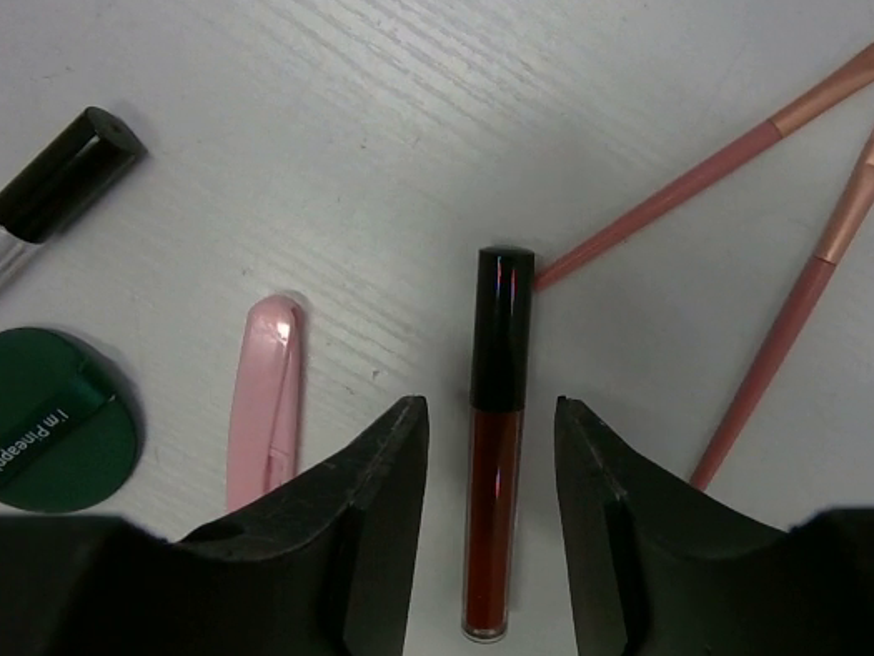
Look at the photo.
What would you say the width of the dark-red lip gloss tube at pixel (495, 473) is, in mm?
12mm.
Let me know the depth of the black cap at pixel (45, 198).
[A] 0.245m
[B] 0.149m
[B] 0.149m
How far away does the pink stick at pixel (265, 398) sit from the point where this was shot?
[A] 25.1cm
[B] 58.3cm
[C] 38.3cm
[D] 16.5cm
[D] 16.5cm
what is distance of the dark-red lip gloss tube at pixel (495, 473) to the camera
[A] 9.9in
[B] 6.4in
[B] 6.4in
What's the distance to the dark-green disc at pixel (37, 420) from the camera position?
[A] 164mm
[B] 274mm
[A] 164mm
